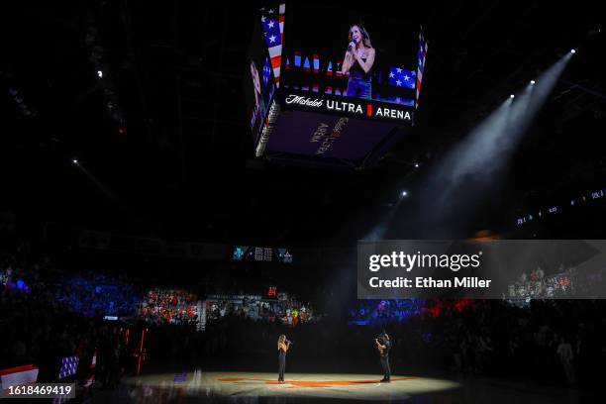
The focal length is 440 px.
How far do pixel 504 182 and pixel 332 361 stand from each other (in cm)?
1109

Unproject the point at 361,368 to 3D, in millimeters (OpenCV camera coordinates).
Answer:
(2365, 6699, 17719)

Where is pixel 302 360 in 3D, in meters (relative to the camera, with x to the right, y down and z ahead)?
(-0.02, 7.46, 20.72)

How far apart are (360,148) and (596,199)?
10.3 metres

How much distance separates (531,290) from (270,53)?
1573cm

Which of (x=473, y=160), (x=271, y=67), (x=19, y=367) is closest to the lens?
(x=271, y=67)

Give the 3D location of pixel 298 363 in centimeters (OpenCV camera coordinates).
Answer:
(-19, 703, 1916)

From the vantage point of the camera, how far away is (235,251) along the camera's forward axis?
2645 centimetres

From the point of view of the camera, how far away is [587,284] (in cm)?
1477

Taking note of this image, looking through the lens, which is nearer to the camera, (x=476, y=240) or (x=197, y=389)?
(x=197, y=389)

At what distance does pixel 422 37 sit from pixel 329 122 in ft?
5.72

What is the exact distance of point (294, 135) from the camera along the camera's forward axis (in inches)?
274

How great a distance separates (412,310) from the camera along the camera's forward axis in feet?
75.8

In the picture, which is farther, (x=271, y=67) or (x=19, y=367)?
(x=19, y=367)

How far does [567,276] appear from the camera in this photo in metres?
15.7

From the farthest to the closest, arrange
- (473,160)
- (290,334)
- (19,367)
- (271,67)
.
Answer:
(290,334), (473,160), (19,367), (271,67)

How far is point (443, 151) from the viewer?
45.1ft

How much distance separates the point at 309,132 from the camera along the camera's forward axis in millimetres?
6805

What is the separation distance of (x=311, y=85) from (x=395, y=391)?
873 centimetres

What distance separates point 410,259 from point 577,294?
698 centimetres

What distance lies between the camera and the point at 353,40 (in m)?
5.76

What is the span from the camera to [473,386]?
12500 millimetres

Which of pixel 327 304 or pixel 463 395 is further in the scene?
pixel 327 304
